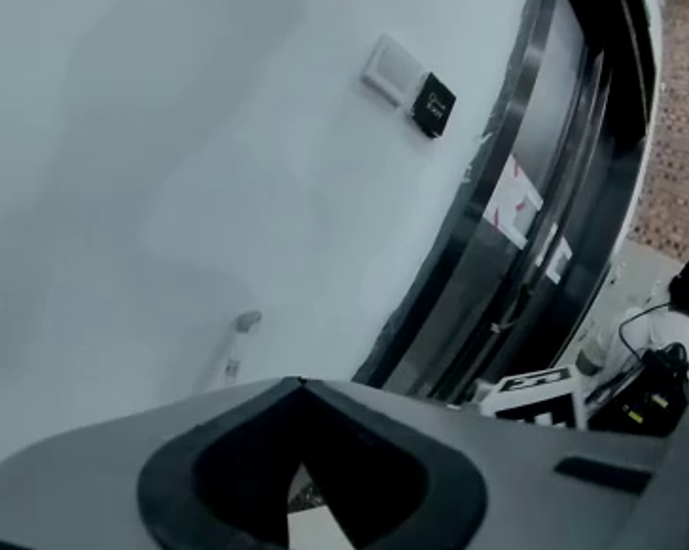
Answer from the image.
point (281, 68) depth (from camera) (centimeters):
29.9
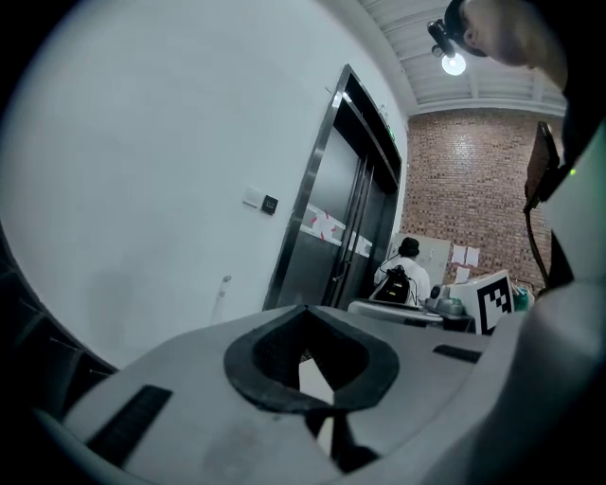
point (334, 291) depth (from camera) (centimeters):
157.0
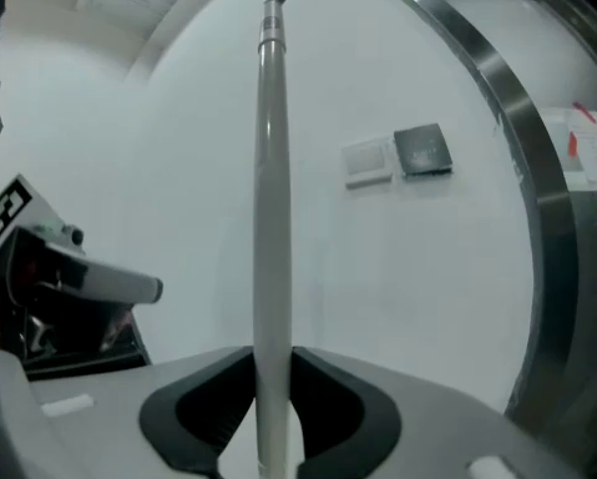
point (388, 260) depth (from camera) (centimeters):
29.9
